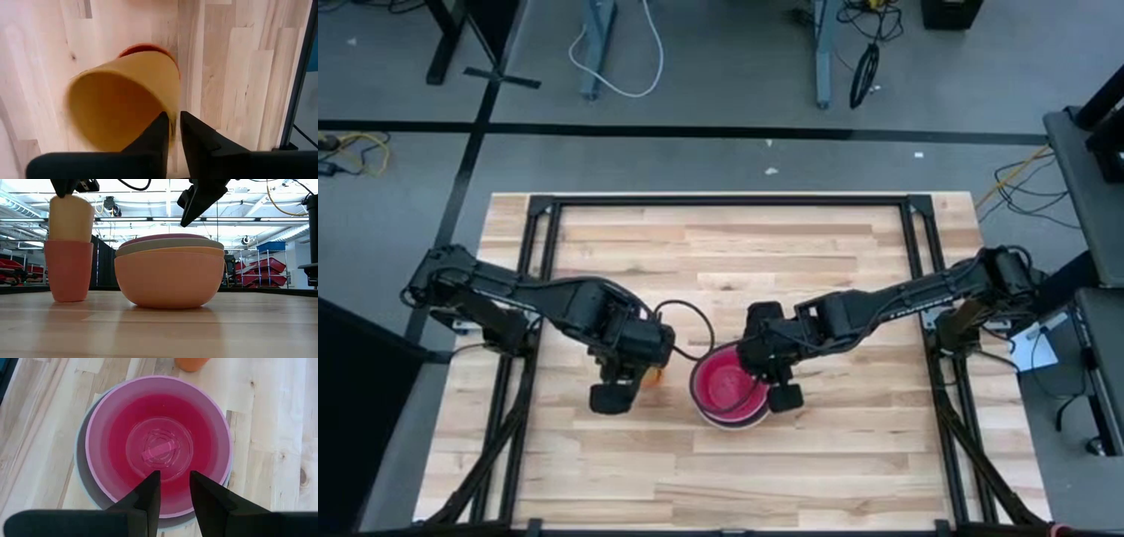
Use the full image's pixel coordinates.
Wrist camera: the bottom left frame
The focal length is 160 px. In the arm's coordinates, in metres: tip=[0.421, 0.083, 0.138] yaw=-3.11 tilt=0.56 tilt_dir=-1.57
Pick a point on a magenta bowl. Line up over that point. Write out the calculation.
Magenta bowl: pixel (159, 447)
Going straight down, the gripper lands at: (167, 479)
Error right in the image: about -0.010 m
Error up in the image: about 0.042 m
Image right, in the arm's axes = (cos(yaw), sin(yaw)) = (cos(-3.11), sin(-3.11)) = (-1.000, -0.032)
Image up, in the arm's axes = (-sin(yaw), cos(yaw)) = (0.032, -1.000)
Move = error right * image right + error up * image up = -0.010 * (-1.000, -0.032) + 0.042 * (0.032, -1.000) = (0.011, -0.042) m
Goal = tip + move = (0.421, 0.083) + (0.011, -0.042) = (0.432, 0.041) m
Length of the move = sqrt(0.011^2 + (-0.042)^2) = 0.043 m
Lined up before moving (within 0.02 m)? 0.043 >= 0.02, so no
